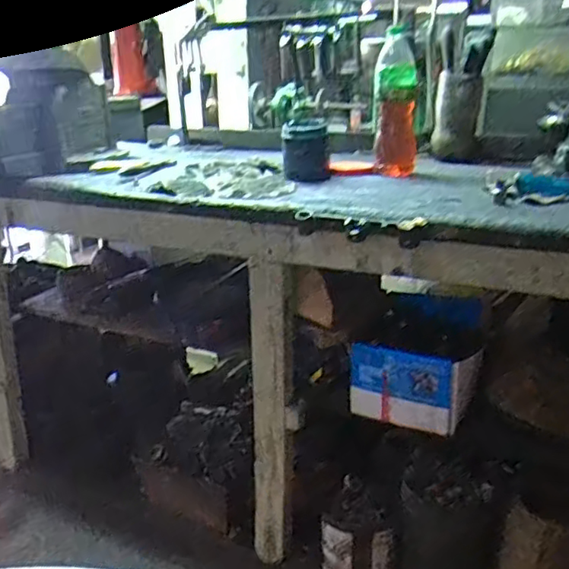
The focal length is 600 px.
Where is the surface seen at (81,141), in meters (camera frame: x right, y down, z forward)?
(-0.445, -0.312, 1.308)

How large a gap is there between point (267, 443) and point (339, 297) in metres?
0.32

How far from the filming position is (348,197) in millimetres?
1028

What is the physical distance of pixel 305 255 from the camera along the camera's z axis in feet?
3.28

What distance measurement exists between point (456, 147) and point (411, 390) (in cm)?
56.7

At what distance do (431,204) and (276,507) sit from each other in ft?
2.17

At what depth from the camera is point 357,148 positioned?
145.4cm

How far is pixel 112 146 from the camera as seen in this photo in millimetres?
1403

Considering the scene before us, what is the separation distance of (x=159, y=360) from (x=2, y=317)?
41.3 cm

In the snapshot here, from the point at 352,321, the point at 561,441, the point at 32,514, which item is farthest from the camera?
the point at 32,514

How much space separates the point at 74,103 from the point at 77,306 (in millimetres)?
516

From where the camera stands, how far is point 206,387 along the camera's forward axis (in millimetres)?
1623

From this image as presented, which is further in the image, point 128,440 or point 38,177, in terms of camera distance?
point 128,440

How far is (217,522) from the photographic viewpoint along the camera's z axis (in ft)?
4.16

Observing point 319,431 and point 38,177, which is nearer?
point 38,177

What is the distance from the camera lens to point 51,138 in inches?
49.23

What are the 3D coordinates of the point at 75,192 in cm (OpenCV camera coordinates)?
(-41.3, -18.3, 118.3)

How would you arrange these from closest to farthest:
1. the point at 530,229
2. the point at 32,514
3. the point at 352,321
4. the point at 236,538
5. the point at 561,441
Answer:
the point at 530,229 → the point at 561,441 → the point at 352,321 → the point at 236,538 → the point at 32,514

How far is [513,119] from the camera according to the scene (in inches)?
52.51

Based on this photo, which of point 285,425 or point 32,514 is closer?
point 285,425

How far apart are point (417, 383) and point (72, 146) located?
2.845 feet

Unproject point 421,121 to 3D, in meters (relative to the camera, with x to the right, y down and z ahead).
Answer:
(0.320, -0.382, 1.401)

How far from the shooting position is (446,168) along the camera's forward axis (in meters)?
1.19
